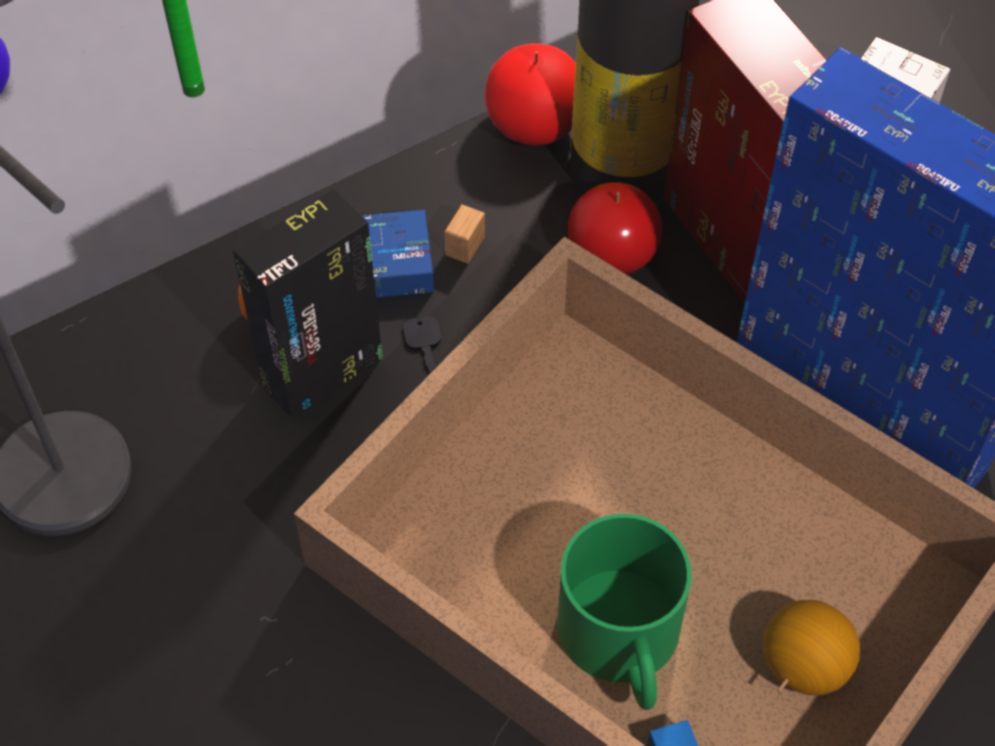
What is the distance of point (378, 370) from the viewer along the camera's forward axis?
50.02 inches

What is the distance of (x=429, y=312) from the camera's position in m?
1.301

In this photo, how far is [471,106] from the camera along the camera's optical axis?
1687 mm

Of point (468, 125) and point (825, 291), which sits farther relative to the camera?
point (468, 125)

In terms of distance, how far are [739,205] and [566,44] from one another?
516 mm

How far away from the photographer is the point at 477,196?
1365 mm

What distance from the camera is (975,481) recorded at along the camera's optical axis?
1.193 meters

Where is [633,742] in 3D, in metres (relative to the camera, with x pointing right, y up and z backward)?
(0.084, -0.228, -1.029)

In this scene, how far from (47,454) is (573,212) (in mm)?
435

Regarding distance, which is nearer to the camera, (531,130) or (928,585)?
(928,585)

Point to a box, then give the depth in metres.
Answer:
[882,262], 1.055 metres

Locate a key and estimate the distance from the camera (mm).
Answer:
[423,337], 1283 mm

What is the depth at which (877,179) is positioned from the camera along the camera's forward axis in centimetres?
100.6

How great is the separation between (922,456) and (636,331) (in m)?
0.227

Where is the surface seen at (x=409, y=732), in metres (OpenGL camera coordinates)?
(-0.059, -0.240, -1.111)

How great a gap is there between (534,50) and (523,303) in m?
0.253

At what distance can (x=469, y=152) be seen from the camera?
1.390 m

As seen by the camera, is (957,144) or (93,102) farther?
(93,102)

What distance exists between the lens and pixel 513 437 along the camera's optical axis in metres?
1.234
